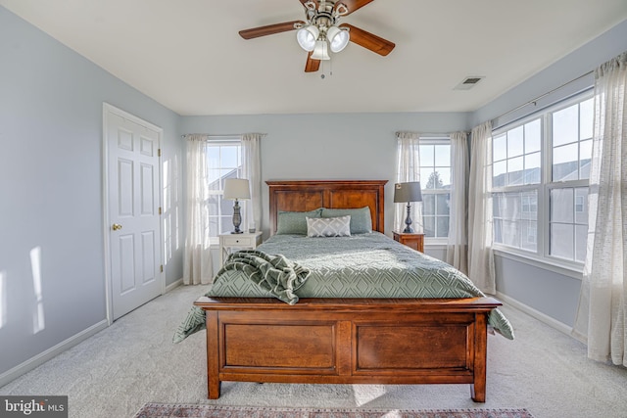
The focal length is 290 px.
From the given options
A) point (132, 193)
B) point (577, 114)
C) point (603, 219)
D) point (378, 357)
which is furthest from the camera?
point (132, 193)

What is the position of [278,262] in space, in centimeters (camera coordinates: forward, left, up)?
(178, 22, -33)

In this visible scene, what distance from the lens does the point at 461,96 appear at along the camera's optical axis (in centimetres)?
363

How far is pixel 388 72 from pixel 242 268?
2453 millimetres

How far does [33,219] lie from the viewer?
2119 millimetres

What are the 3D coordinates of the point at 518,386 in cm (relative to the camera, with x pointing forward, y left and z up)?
(185, -133, -115)

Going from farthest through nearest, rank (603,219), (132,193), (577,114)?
(132,193) → (577,114) → (603,219)

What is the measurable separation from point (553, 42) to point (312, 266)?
2.74 m

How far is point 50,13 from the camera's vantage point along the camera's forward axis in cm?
202

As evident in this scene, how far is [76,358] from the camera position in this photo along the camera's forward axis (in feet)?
7.27

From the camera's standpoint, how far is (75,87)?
2516 millimetres

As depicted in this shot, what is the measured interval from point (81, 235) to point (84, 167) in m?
0.61

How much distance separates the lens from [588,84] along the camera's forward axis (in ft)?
7.90

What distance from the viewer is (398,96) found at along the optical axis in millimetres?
3619

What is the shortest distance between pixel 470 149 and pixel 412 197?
4.13 ft

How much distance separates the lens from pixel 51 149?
2270 mm

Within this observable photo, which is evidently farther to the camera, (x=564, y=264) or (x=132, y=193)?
(x=132, y=193)

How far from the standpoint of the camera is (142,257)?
11.1 feet

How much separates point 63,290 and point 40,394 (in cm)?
83

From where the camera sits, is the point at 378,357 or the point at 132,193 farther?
the point at 132,193

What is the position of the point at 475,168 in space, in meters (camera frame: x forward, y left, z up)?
(3.89, -2.21, 0.55)

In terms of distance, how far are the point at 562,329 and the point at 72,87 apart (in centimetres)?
487

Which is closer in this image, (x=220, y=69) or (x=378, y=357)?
(x=378, y=357)
